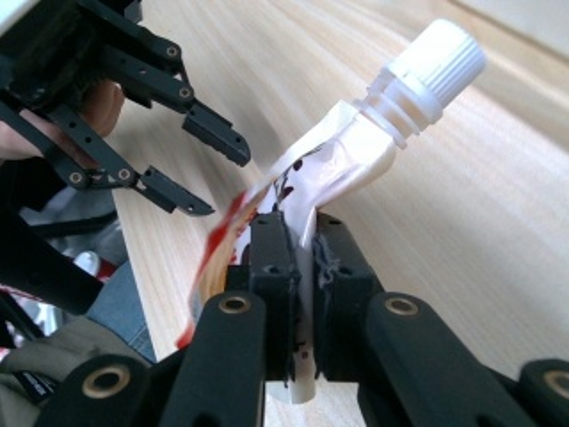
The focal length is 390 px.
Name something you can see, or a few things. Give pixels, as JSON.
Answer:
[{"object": "round white screw cap", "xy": [438, 59]}]

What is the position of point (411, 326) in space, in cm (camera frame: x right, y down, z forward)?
(2.0, 1.8, 6.3)

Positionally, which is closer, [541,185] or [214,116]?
[541,185]

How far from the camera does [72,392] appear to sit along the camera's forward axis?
49 millimetres

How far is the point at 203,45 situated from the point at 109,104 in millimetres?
132

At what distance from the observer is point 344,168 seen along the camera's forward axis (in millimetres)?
91

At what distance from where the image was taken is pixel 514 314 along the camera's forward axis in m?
0.147

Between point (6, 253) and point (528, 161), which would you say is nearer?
point (528, 161)

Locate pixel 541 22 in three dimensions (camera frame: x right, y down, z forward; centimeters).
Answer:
(11.4, -8.6, 18.1)

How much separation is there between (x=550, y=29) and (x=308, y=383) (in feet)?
0.615

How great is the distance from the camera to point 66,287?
0.452m

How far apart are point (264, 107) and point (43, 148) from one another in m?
0.134

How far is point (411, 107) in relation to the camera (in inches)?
3.52

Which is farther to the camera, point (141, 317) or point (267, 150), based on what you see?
point (141, 317)

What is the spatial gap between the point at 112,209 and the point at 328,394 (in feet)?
4.178

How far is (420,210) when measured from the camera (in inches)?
7.02

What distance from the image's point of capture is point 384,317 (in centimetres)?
6.5

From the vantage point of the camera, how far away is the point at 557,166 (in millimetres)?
161
